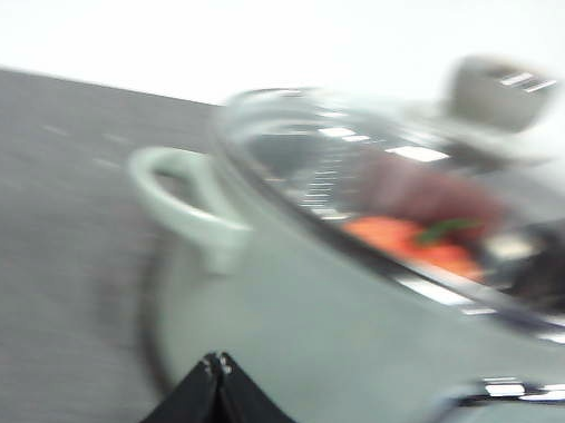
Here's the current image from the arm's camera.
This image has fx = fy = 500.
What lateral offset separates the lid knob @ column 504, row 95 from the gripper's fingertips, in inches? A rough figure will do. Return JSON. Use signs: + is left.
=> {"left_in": -5}
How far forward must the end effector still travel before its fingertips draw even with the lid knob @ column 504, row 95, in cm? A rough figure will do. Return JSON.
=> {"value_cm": 11}
